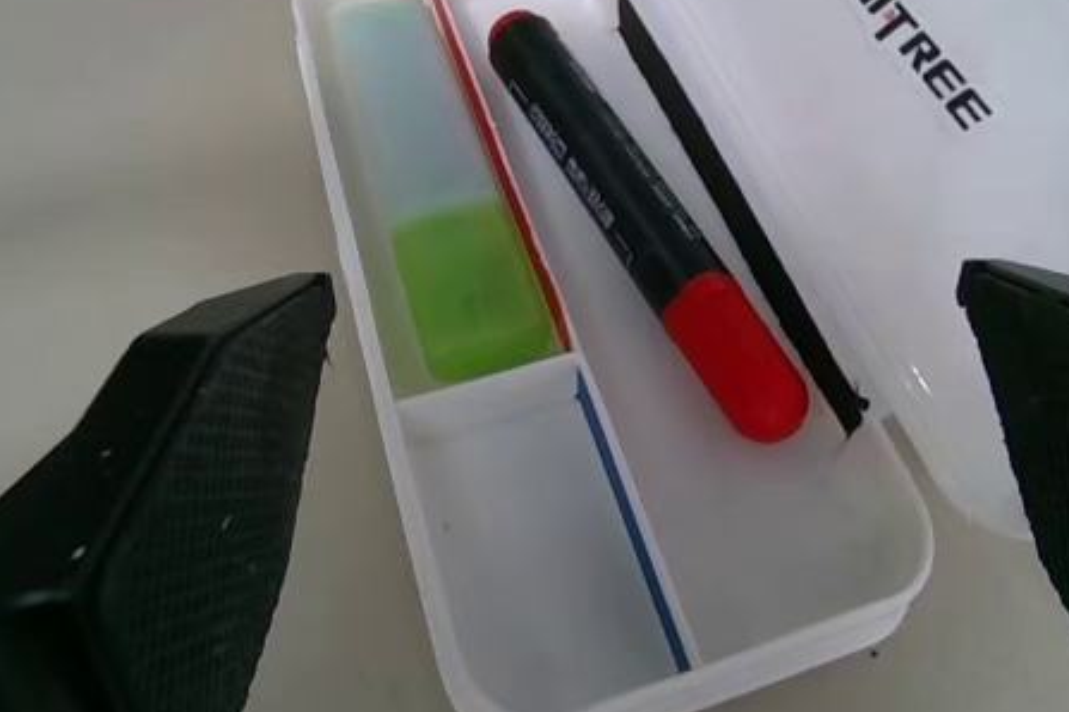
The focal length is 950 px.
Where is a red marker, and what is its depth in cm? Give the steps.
Location: (637, 218)
Edge pixels: (614, 250), (681, 204)
Size in pixels = √((681 - 614)² + (250 - 204)²) = 81 px
Real size ≈ 1.8 cm
Distance from the camera = focal length · real size / size in pixels = 950 · 1.8 / 81 = 21.1 cm
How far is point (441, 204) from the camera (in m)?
0.207
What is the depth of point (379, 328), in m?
0.201
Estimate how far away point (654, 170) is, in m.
0.215
